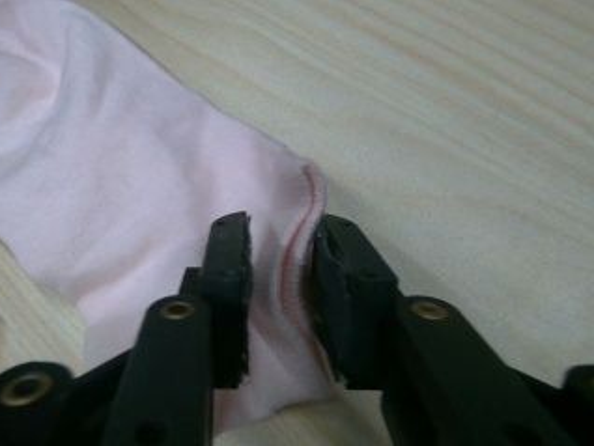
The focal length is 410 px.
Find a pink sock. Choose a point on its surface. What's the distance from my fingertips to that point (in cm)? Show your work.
Where the fingertips would meet: pixel (278, 245), depth ≈ 11.2 cm
Pink sock: pixel (105, 163), depth ≈ 11.5 cm
Ahead = object depth - fingertip depth = 11.5 - 11.2 = 0.3 cm
Right of the fingertips ≈ -4.8 cm
Down from the fingertips ≈ -2.3 cm
Total distance = √(ahead² + right² + down²) = √(0.3² + (-4.8)² + (-2.3)²) = 5.3 cm
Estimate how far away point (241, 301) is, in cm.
7.4
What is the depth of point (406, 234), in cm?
11.7
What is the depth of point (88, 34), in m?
0.140
